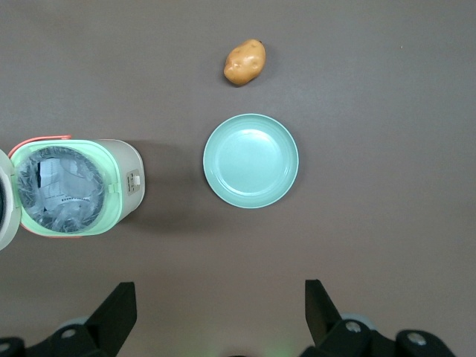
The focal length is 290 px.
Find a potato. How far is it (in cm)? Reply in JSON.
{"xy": [247, 59], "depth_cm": 53.4}
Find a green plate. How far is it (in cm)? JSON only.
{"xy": [250, 155], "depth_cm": 61.0}
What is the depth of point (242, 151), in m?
0.608
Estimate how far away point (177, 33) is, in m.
0.579
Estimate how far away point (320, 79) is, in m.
0.590
